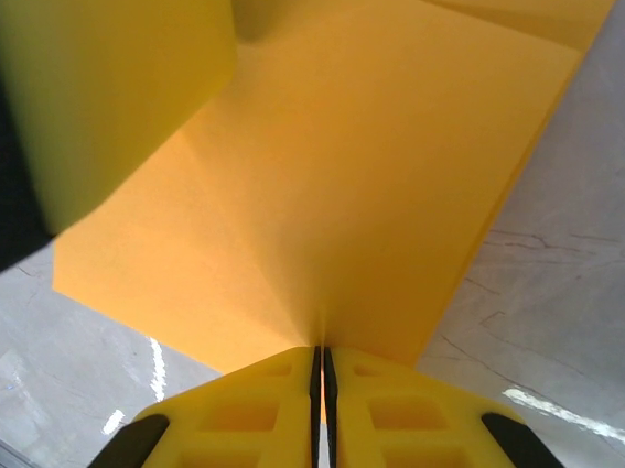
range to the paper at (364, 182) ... 2.9 inches
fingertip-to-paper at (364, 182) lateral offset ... Right 0.3 inches
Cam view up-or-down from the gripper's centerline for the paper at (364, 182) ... Up
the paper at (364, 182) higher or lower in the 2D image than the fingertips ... Higher
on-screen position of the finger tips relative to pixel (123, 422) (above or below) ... Above
